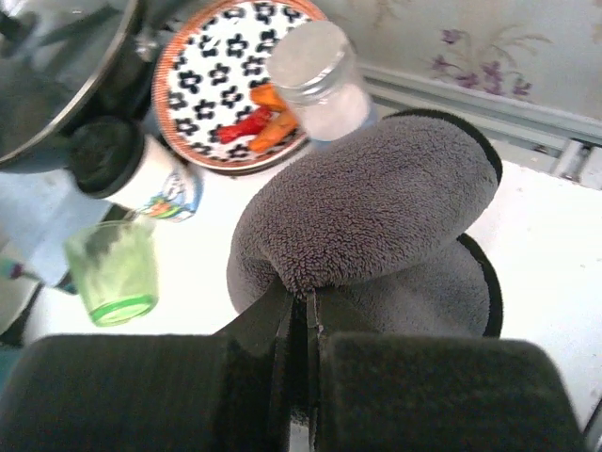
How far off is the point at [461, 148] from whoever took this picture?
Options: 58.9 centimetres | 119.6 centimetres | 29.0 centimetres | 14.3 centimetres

14.3 centimetres

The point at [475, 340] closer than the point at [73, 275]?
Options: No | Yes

Yes

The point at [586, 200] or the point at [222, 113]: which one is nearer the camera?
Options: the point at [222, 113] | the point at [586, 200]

the point at [586, 200]

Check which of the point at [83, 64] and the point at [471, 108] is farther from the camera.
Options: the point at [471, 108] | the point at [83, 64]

the point at [83, 64]

